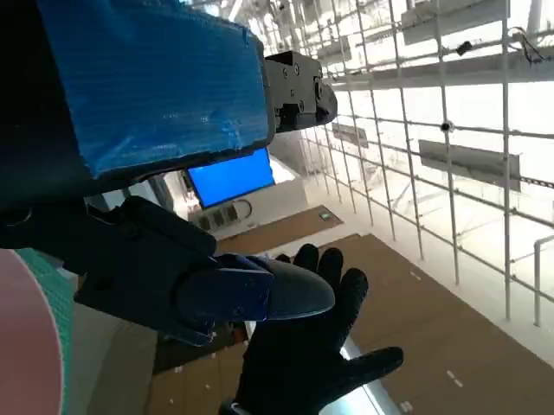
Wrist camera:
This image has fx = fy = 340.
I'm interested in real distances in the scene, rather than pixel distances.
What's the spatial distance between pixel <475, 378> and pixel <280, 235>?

299 cm

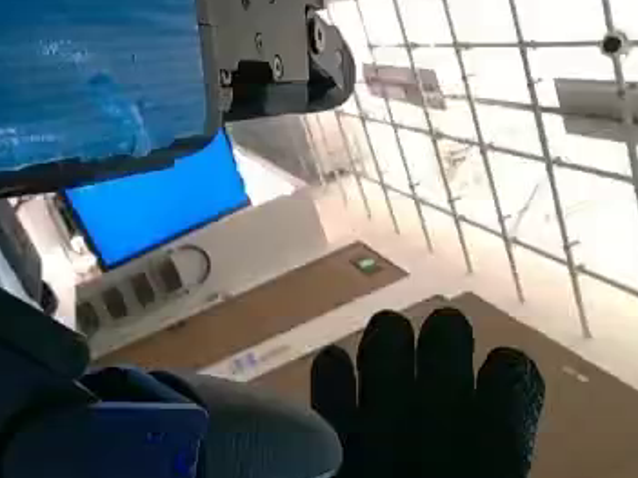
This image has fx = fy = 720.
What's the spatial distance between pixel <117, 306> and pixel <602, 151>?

323 cm

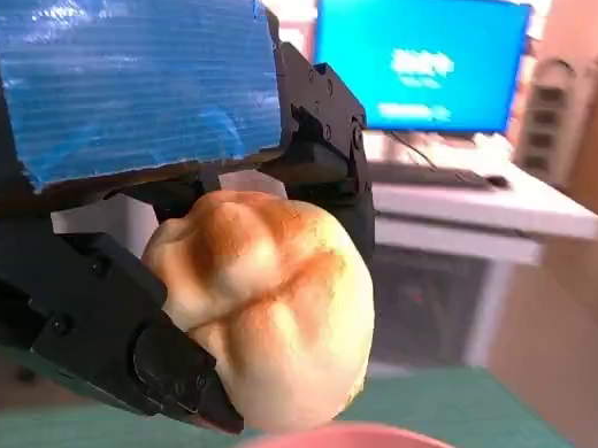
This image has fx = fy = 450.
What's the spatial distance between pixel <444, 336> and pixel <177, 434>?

98 cm

